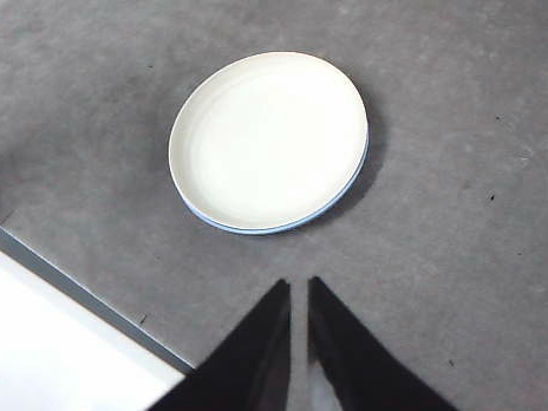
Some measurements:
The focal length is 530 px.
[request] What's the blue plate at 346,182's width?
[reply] 0.202 m
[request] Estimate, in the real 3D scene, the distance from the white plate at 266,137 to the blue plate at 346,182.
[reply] 0.113 m
